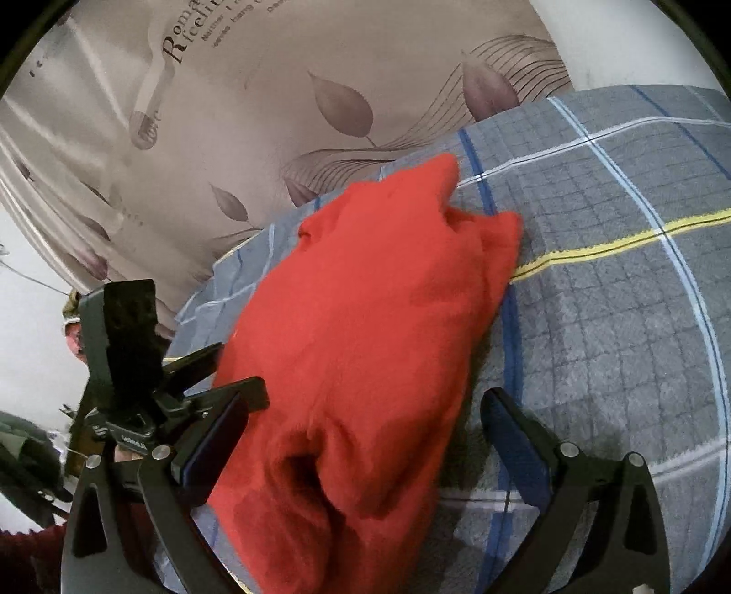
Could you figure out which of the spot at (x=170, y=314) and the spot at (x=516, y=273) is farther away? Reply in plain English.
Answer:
For the spot at (x=170, y=314) versus the spot at (x=516, y=273), the deeper object is the spot at (x=170, y=314).
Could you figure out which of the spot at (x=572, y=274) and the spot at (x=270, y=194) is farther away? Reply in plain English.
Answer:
For the spot at (x=572, y=274) versus the spot at (x=270, y=194), the deeper object is the spot at (x=270, y=194).
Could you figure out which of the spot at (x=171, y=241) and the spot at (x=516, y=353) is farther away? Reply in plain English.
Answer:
For the spot at (x=171, y=241) versus the spot at (x=516, y=353), the deeper object is the spot at (x=171, y=241).
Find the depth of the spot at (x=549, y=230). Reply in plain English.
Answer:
The distance from the camera to the spot at (x=549, y=230) is 136 mm.
